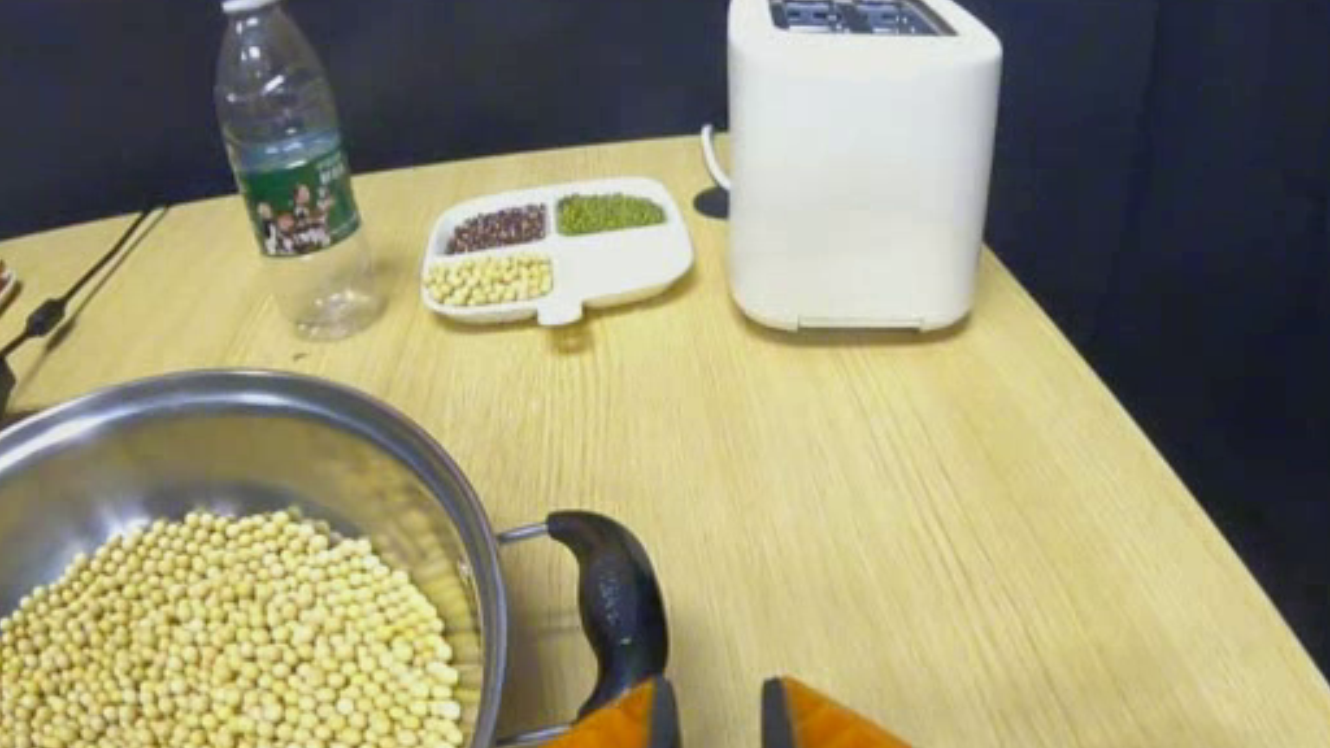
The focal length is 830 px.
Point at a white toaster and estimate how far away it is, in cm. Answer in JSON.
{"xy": [861, 58], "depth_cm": 31.4}
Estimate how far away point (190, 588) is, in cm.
24.9
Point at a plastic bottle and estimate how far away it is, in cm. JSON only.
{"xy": [281, 136], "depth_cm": 35.8}
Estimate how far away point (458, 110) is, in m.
0.685
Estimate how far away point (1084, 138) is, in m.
0.716
